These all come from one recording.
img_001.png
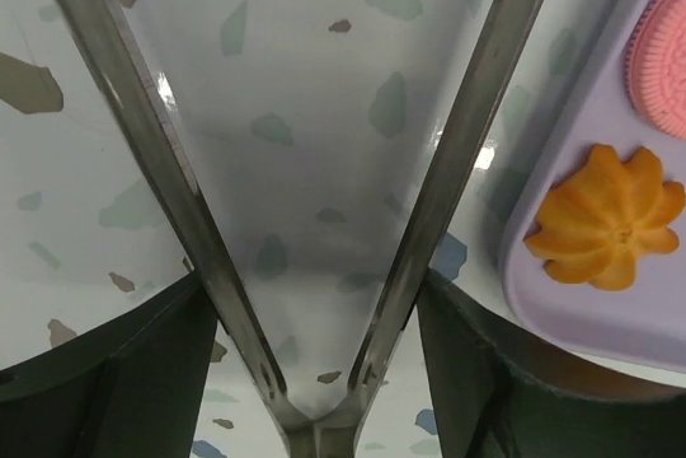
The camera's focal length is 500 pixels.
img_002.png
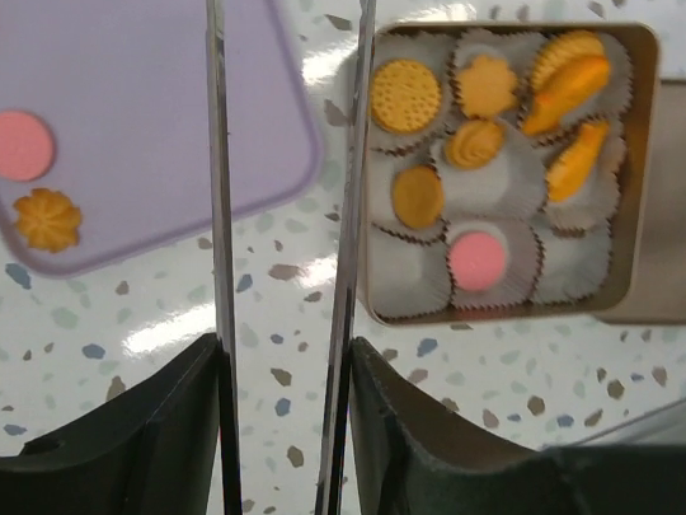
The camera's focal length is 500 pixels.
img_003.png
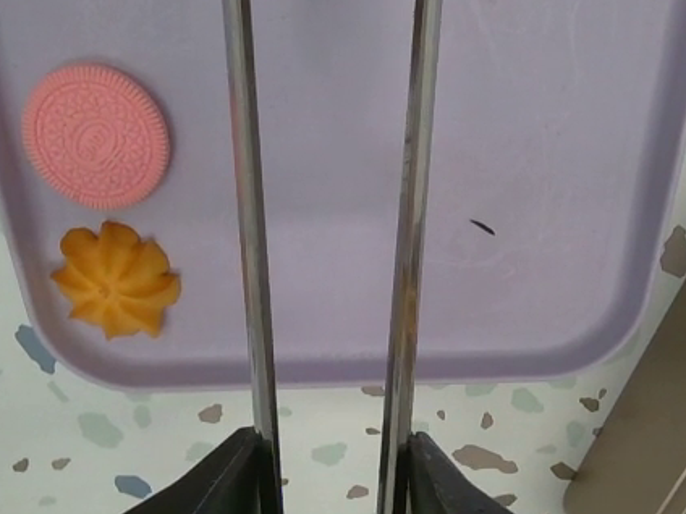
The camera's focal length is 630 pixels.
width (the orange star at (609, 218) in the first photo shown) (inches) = 1.6
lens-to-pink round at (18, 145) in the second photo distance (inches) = 12.3
